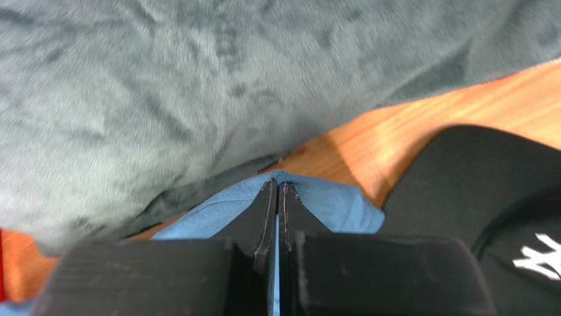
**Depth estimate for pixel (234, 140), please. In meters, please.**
Somewhere near 0.255 meters.

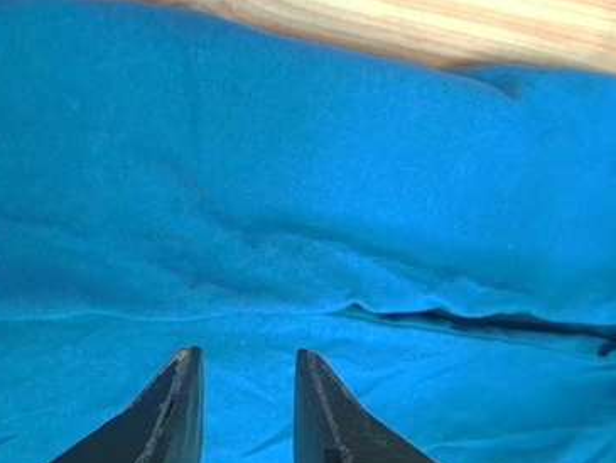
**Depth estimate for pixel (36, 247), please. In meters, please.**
Somewhere near 0.207 meters.

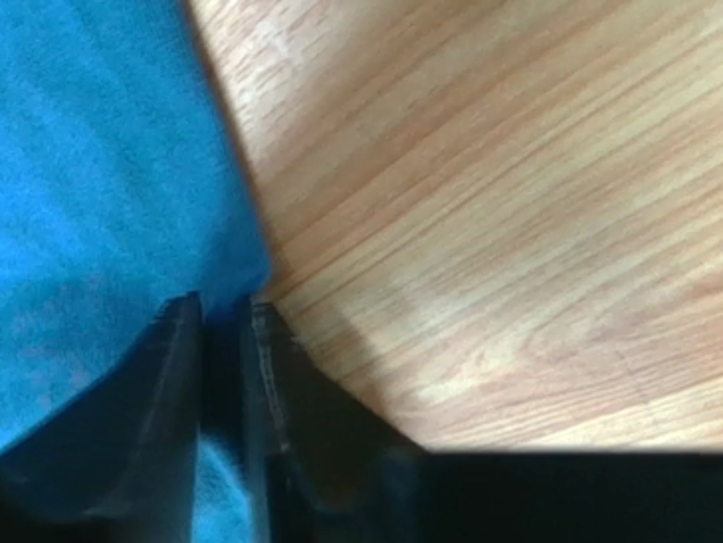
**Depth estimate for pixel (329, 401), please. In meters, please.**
Somewhere near 0.097 meters.

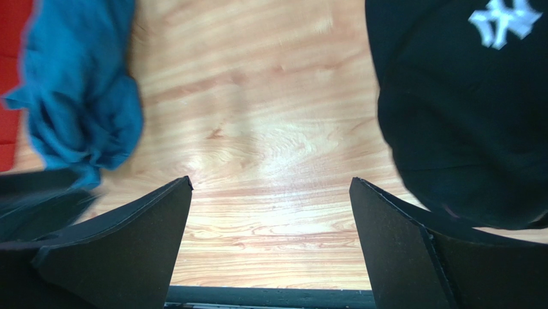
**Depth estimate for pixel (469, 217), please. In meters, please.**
Somewhere near 0.211 meters.

